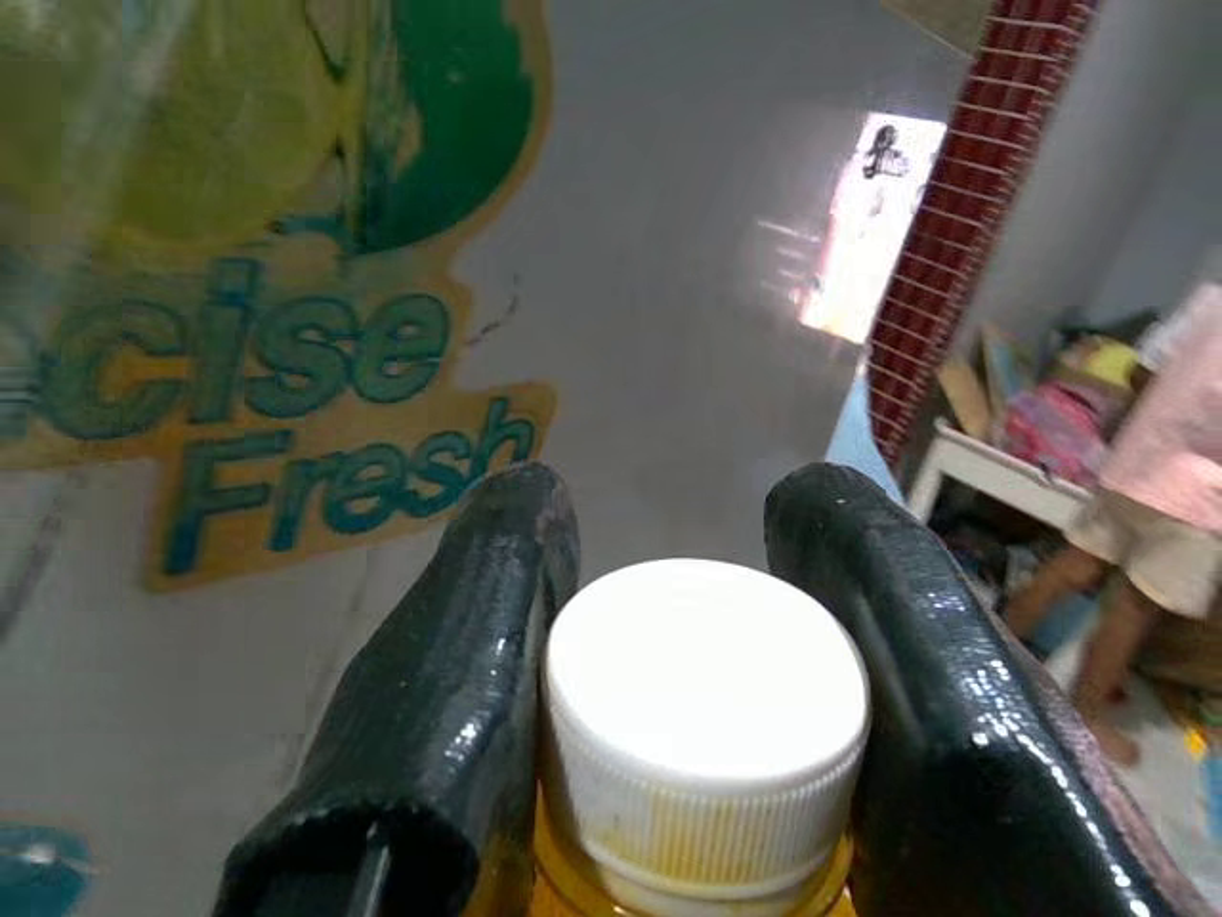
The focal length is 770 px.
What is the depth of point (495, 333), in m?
0.22
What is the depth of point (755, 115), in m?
0.26
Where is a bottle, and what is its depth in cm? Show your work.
Position in the image: (705, 715)
Edge pixels: (550, 737), (867, 737)
Apparent span = 867 − 550 = 317 px
Physical span ≈ 2.5 cm
Distance = focal length × physical span ÷ apparent span = 770 × 2.5 ÷ 317 = 6.1 cm
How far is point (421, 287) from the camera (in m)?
0.20
